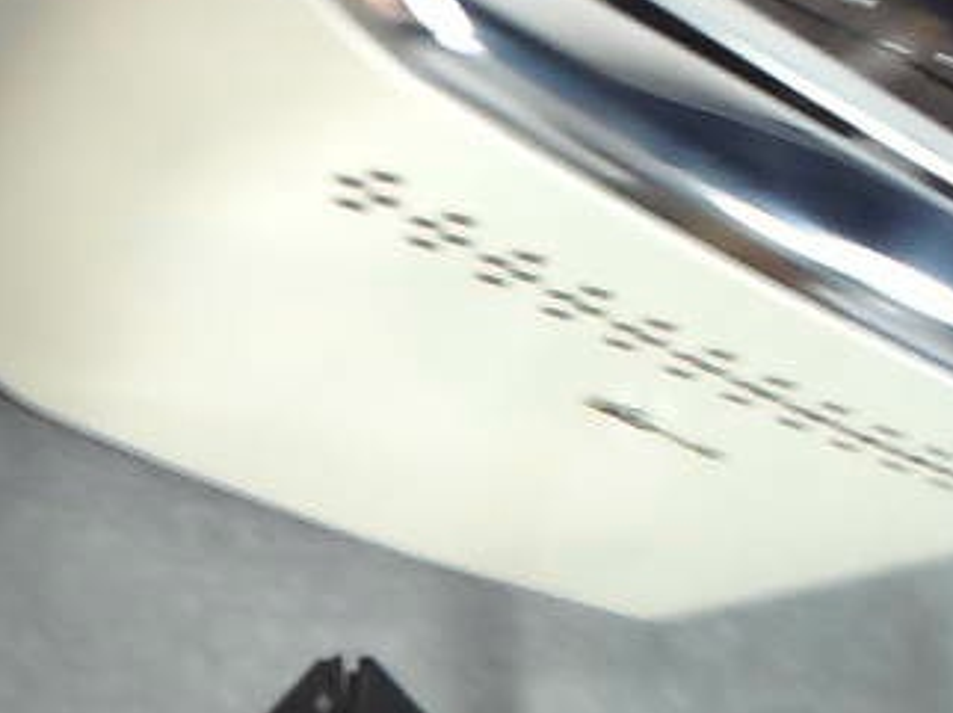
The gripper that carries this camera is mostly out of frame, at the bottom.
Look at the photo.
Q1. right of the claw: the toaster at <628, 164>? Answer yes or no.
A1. yes

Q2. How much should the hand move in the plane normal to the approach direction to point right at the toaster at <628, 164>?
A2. right: 39 mm and up: 42 mm

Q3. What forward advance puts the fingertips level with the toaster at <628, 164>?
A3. 69 mm

